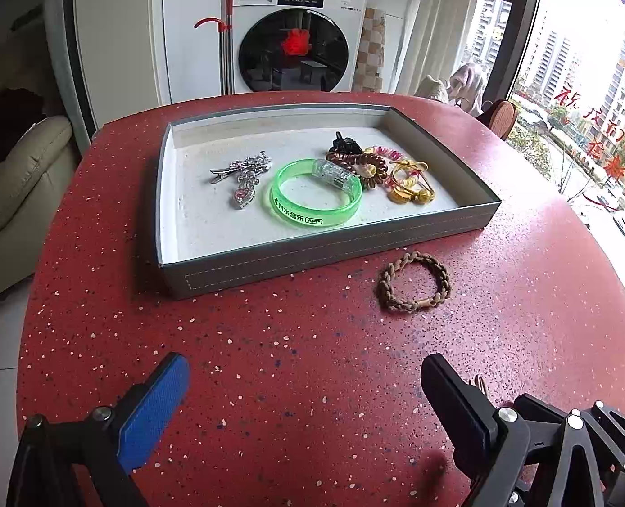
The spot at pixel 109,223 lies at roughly 20.4 centimeters from the camera.
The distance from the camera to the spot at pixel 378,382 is 14.5 centimeters.
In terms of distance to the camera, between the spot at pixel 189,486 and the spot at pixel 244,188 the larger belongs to the spot at pixel 244,188.
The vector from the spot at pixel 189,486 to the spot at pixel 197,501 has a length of 1.0 centimeters.
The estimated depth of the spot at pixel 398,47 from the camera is 117.4 centimeters.
